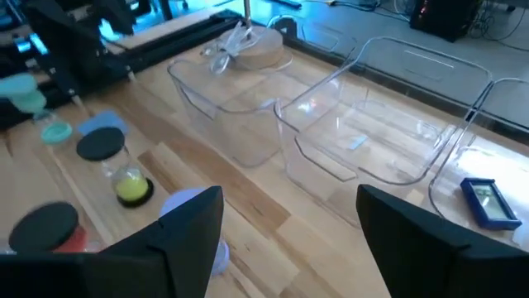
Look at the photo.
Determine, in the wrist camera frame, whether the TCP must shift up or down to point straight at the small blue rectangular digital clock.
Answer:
Down.
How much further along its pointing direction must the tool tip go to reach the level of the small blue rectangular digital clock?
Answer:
160 millimetres.
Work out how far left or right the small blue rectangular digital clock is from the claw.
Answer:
246 millimetres right.
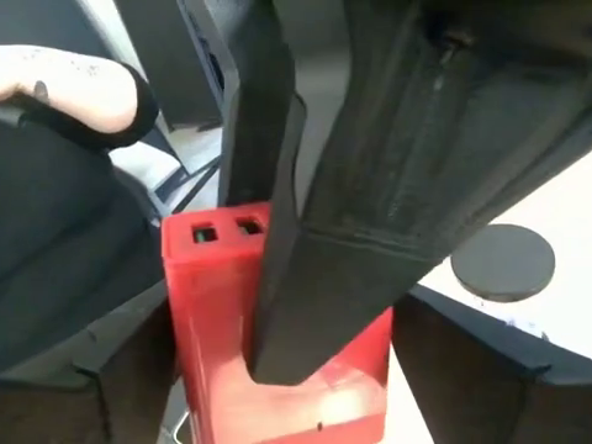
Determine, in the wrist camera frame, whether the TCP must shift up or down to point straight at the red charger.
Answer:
Down.
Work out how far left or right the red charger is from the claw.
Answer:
8 millimetres right.
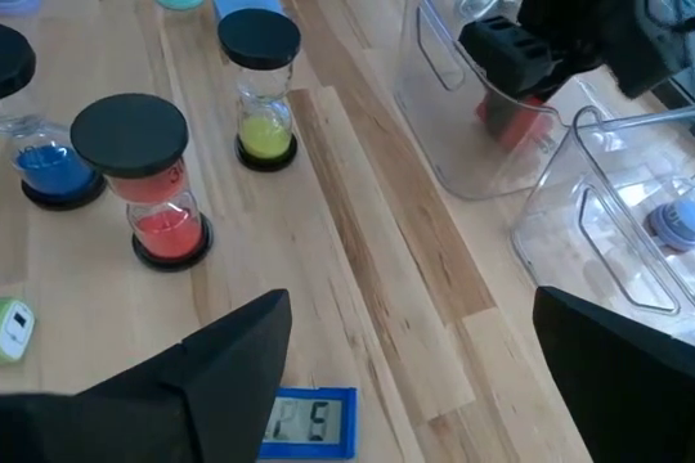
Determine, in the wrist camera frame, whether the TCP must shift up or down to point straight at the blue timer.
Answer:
Down.
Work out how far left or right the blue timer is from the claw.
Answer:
47 millimetres left.
